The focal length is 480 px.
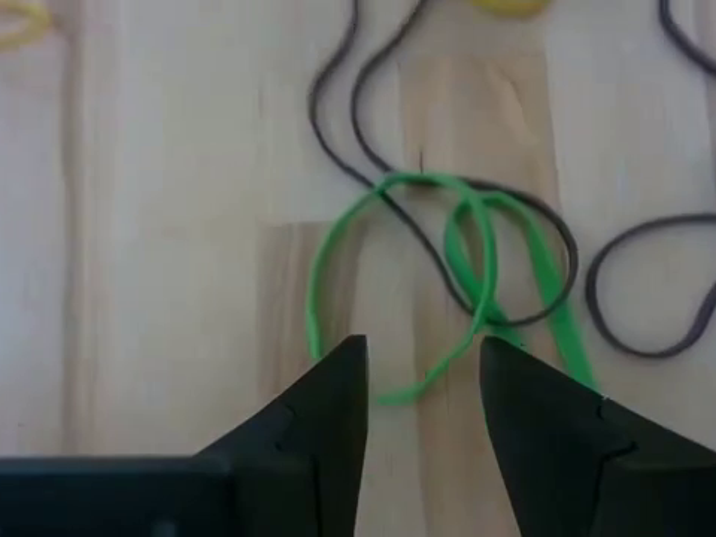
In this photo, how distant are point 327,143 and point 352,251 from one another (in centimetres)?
3.3

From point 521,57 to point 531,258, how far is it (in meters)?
0.06

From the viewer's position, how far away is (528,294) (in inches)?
5.13

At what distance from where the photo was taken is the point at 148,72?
150mm

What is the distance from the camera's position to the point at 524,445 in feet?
0.26

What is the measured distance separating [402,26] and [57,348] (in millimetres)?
138

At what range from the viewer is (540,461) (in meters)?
0.07

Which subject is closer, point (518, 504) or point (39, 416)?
point (518, 504)

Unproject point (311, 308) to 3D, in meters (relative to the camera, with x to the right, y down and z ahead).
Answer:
(-0.013, 0.011, 0.135)

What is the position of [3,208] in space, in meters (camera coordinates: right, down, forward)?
(-0.106, -0.018, 0.149)

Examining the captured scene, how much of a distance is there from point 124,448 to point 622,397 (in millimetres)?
137

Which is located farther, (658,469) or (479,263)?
(479,263)

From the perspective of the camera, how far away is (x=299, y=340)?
0.14 m

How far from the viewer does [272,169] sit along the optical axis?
14.2 centimetres

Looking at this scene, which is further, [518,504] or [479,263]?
[479,263]

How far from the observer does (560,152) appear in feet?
0.44

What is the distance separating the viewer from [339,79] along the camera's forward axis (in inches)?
5.65
